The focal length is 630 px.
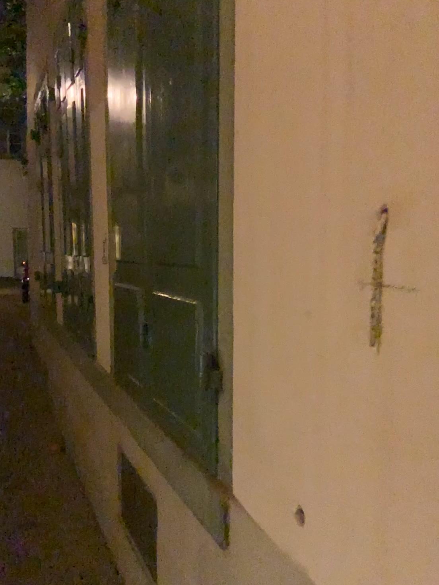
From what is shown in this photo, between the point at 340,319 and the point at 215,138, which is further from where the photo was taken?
the point at 215,138

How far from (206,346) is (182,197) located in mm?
488

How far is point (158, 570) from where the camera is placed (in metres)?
2.28

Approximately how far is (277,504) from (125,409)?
1.49m

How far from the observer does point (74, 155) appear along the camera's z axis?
173 inches

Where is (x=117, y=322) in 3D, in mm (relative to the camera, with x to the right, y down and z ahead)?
(-471, 139, 2894)

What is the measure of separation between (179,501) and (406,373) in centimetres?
128

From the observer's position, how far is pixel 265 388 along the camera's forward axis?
1.38 meters

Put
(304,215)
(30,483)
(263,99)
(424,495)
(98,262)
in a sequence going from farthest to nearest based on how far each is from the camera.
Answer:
(30,483) → (98,262) → (263,99) → (304,215) → (424,495)

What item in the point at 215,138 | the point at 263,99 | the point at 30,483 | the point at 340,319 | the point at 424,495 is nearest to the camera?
the point at 424,495

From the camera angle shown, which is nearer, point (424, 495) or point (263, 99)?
point (424, 495)

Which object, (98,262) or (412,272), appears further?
(98,262)

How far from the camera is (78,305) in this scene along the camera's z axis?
447 centimetres

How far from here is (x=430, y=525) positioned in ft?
2.81

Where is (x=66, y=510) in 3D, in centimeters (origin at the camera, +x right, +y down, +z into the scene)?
(-86, 123, 352)

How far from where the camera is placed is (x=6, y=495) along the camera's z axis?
12.2 feet

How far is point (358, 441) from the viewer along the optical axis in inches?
40.2

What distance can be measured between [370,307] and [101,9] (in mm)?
2516

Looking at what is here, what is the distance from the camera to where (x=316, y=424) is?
1153 millimetres

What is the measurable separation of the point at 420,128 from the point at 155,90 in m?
1.44

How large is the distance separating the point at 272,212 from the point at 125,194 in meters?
1.46

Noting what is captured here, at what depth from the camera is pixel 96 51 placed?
9.58 feet

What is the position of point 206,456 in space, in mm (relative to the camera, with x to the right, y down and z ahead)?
(-37, 462, 1774)
